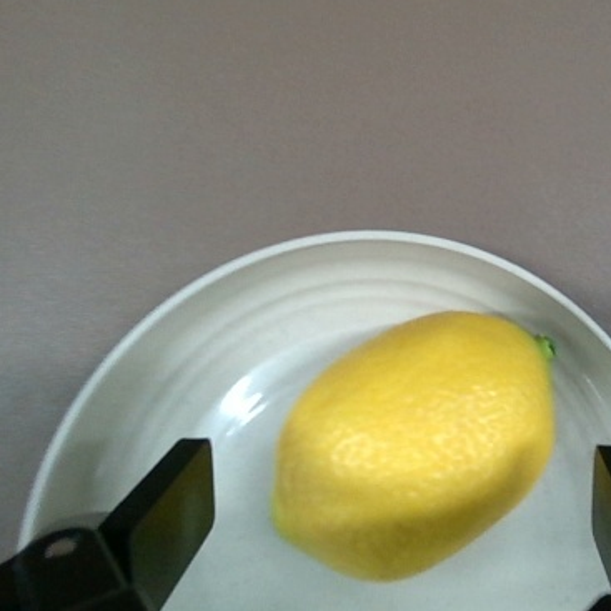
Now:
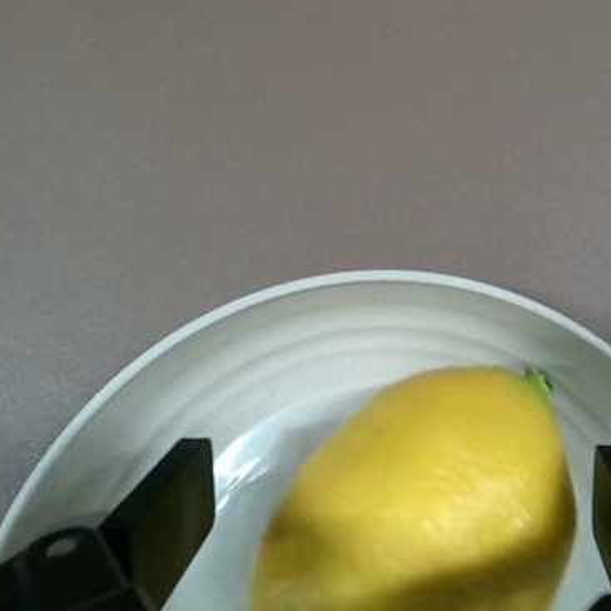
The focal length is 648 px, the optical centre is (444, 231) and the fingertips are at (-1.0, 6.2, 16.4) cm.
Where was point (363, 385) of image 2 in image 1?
[365, 326]
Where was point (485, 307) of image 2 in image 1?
[473, 267]
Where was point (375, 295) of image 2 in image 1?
[377, 252]
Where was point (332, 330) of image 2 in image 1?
[338, 280]
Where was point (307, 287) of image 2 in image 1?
[318, 243]
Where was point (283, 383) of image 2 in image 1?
[294, 323]
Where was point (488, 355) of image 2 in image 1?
[474, 307]
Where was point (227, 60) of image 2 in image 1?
[249, 32]
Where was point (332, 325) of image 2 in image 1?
[338, 276]
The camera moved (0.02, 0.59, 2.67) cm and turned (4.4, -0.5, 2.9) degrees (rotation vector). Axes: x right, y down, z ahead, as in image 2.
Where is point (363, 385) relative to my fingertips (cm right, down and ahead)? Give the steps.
In image 1: (365, 326)
Lens distortion: small, but the shift is too small to rely on once the turn is undone
Estimated depth: about 18.2 cm
Right of the camera = (x - centre x) * depth / focal length = (363 - 444) * 18.2 / 648 = -2.3 cm
Down from the camera = (y - centre y) * depth / focal length = (385 - 231) * 18.2 / 648 = 4.3 cm
Offset = (right, down, depth) - fingertips = (-2.3, 4.3, 18.2) - (-1.0, 6.2, 16.4) = (-1.3, -1.9, 1.8) cm
Between the fingers? no
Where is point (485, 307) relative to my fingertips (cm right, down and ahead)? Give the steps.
In image 1: (473, 267)
Lens distortion: small
Without the rotation = (473, 267) rotated by (-4.4, 0.5, -2.9) degrees = (482, 316)
Parallax in y = 316 - 307 = 9 px, too small to triangulate
Estimated depth: about 17.5 cm
Right of the camera = (x - centre x) * depth / focal length = (485 - 444) * 17.5 / 648 = 1.1 cm
Down from the camera = (y - centre y) * depth / focal length = (307 - 231) * 17.5 / 648 = 2.1 cm
Offset = (right, down, depth) - fingertips = (1.1, 2.1, 17.5) - (-1.0, 6.2, 16.4) = (2.1, -4.1, 1.1) cm
Between the fingers? no
